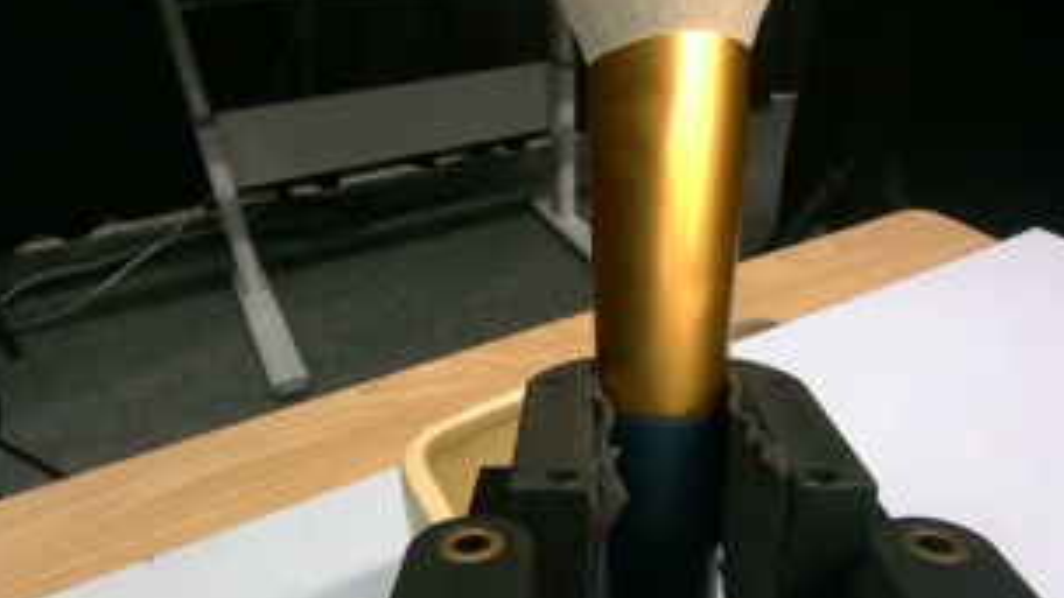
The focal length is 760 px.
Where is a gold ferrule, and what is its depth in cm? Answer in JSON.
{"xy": [666, 85], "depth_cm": 8.2}
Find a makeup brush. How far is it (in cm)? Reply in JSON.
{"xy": [663, 29], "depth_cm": 8.3}
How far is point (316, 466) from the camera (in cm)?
38.4
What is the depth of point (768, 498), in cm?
7.9
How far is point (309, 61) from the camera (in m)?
1.678
